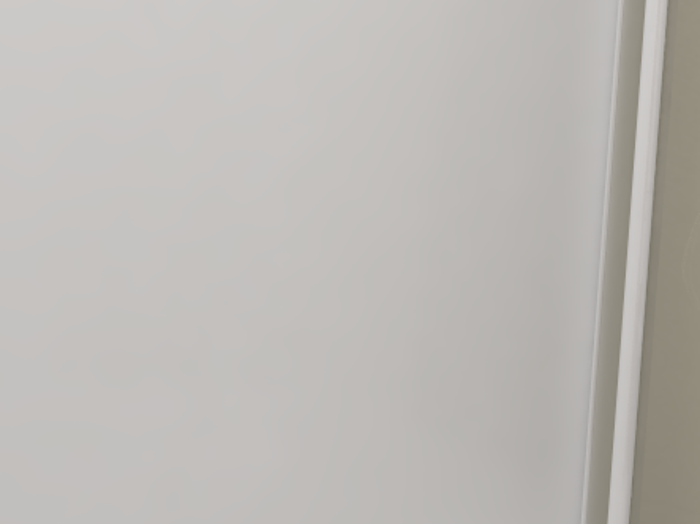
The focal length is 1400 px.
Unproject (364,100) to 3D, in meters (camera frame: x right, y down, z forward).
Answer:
(0.03, -0.31, 2.66)

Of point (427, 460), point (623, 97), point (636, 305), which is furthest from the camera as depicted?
point (427, 460)

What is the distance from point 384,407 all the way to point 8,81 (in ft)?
3.01

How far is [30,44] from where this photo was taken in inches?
102

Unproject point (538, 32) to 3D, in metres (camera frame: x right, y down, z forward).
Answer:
(0.36, -0.44, 2.69)

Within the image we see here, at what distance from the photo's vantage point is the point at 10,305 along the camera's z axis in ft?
8.58

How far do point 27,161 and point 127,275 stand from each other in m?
0.27

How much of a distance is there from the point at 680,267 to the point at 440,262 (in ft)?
1.86

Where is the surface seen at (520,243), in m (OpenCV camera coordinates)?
(0.33, -0.04, 2.70)

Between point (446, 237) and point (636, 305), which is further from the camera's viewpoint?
point (446, 237)

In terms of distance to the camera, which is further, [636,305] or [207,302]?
[207,302]

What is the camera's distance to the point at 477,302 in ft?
8.87

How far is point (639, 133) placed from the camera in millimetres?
2353

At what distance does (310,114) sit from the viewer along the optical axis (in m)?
2.65

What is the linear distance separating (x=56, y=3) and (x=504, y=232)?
0.93 metres

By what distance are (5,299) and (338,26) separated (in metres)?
0.79

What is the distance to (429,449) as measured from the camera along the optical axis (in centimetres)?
271

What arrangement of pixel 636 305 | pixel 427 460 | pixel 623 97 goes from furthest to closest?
pixel 427 460 > pixel 623 97 > pixel 636 305

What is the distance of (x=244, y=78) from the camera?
104 inches

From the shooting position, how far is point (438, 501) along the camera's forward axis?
271 cm

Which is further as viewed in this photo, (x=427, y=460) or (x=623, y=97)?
(x=427, y=460)

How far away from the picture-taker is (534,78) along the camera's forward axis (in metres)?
2.69

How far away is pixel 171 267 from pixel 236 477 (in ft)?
1.36
